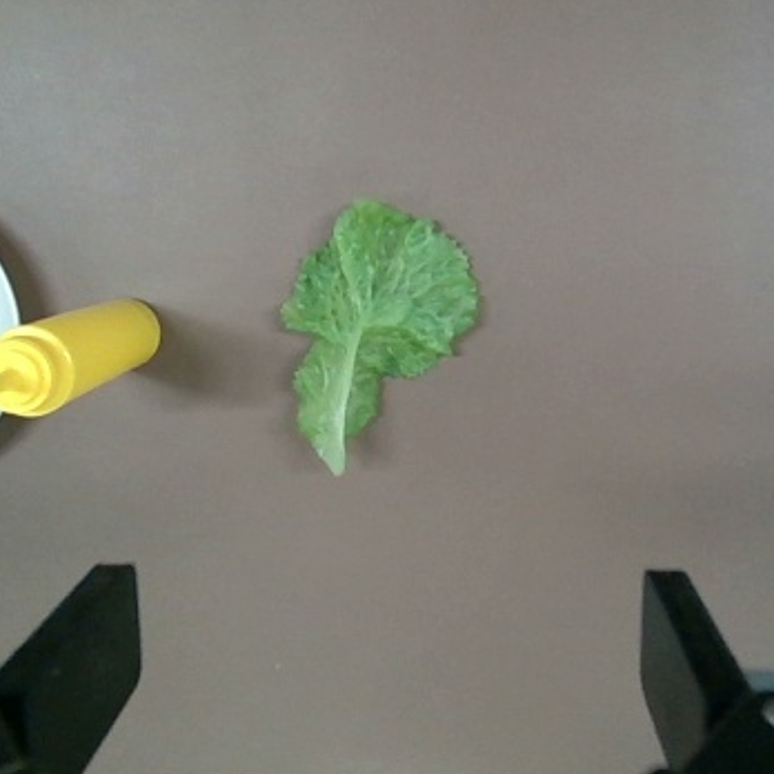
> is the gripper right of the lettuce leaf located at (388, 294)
Yes
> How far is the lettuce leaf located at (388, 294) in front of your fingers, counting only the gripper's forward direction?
39.8 centimeters
